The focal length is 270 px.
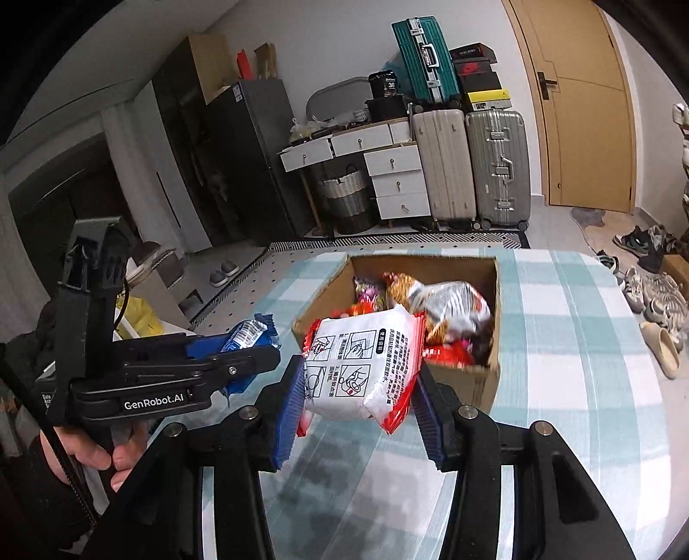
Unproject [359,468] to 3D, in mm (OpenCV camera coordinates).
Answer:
(3, 170, 222)

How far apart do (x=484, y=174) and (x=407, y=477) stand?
62.56 inches

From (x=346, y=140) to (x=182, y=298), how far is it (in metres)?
1.537

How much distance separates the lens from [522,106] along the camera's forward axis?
1.263 m

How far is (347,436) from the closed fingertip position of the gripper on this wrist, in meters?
0.173

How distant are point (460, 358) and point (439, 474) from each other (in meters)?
0.114

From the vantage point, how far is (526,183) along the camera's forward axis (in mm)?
1213

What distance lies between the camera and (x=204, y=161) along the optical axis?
1979 millimetres

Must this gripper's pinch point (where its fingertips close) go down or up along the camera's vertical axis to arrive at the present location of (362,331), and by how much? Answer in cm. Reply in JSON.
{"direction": "up", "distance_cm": 2.1}

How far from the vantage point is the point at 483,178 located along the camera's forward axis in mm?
1321

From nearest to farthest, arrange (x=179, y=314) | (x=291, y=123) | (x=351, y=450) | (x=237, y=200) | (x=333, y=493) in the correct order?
(x=333, y=493) → (x=351, y=450) → (x=179, y=314) → (x=291, y=123) → (x=237, y=200)

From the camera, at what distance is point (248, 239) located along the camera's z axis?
248.0 cm

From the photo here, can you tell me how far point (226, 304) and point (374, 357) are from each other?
1726 millimetres

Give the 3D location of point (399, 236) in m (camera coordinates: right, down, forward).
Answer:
(0.289, -0.407, 1.710)

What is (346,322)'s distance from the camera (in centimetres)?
12.6

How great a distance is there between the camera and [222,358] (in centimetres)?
14.1

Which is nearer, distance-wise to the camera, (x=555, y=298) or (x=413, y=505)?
(x=413, y=505)

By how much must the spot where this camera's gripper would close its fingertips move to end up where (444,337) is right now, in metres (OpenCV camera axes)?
(0.079, 0.000, 0.100)

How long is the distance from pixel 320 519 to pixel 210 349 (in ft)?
0.622

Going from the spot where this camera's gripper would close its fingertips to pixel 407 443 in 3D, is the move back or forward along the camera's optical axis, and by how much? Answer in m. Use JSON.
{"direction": "forward", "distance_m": 0.104}

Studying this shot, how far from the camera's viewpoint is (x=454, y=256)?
0.293m

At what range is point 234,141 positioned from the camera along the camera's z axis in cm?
169.6

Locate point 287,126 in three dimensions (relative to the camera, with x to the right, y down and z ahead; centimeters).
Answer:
(-57.6, -141.5, 179.4)

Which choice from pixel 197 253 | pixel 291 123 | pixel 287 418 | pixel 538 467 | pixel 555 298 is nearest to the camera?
pixel 538 467

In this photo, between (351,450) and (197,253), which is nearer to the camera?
(351,450)

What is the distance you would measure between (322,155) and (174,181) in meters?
1.910

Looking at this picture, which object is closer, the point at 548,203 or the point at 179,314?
the point at 179,314
